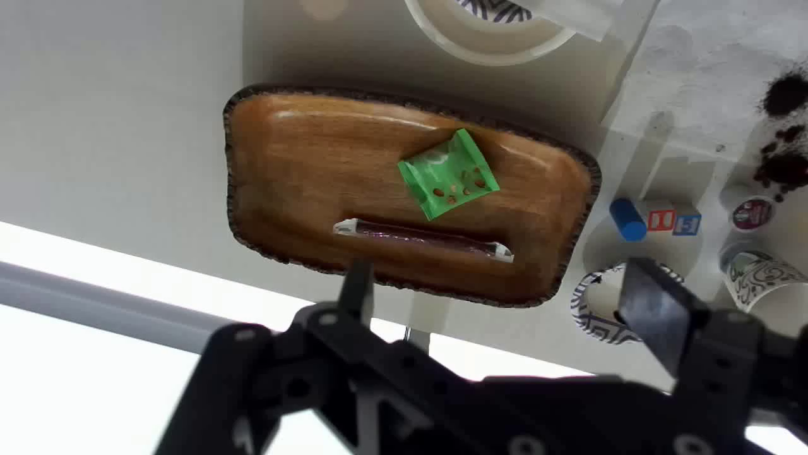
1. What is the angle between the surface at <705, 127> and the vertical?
90°
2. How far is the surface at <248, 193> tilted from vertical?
42°
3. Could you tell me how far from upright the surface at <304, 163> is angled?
89°
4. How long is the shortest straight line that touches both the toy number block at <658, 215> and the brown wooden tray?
79 mm
